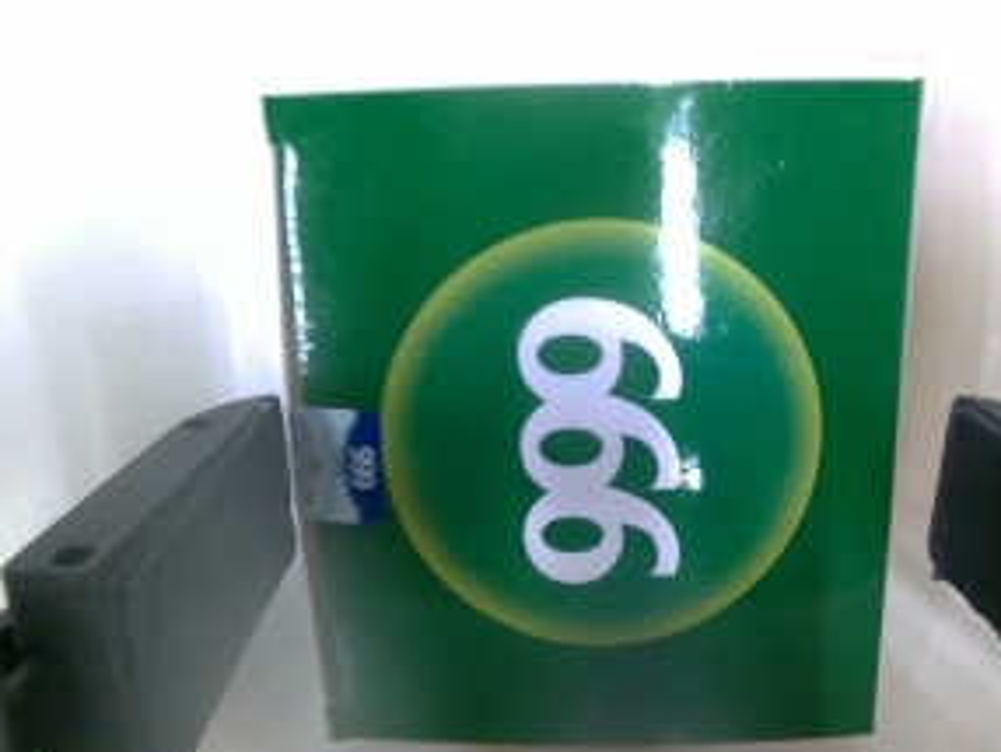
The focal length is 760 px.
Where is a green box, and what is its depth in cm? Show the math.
Position in the image: (593, 264)
Edge pixels: (593, 89), (593, 739)
Size in pixels = 739 - 89 = 650 px
Physical size ≈ 7.1 cm
Depth = focal length · physical size / size in pixels = 760 · 7.1 / 650 = 8.3 cm
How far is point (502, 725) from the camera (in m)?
0.09
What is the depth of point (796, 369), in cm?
7.9
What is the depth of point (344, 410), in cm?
8.3
